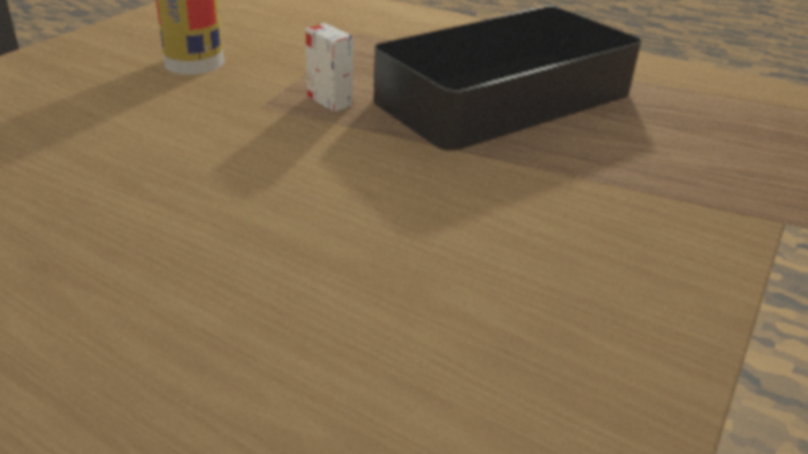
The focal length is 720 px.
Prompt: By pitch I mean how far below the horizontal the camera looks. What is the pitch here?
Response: 35 degrees

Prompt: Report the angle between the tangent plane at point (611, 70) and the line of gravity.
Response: 0 degrees

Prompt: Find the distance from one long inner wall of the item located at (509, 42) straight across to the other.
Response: 0.126 m

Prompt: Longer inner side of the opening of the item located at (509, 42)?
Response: 0.238 m

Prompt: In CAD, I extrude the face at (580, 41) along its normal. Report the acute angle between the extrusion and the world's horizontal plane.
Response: 0 degrees

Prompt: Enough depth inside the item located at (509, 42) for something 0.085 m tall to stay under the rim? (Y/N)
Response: N

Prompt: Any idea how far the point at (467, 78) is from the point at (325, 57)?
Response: 0.171 m

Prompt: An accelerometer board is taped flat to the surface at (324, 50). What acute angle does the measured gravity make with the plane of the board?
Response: 0 degrees

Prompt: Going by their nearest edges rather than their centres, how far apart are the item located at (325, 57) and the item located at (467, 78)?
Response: 0.022 m

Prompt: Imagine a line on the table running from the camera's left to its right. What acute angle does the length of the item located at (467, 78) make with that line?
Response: 35 degrees

